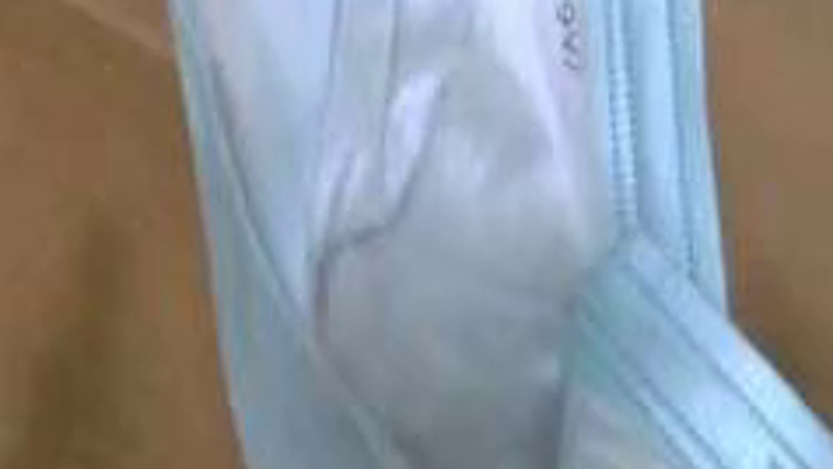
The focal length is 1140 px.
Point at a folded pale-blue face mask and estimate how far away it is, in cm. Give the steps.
Pixel: (484, 341)
Opposite edges: (223, 370), (718, 216)
Apparent size = sqrt((718 - 223)^2 + (370 - 216)^2) = 518 px
Physical size ≈ 8.5 cm
Depth = focal length * physical size / apparent size = 1140 * 8.5 / 518 = 18.7 cm
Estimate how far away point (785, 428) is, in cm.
17.7
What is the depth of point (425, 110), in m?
0.19
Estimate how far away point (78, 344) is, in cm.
18.6
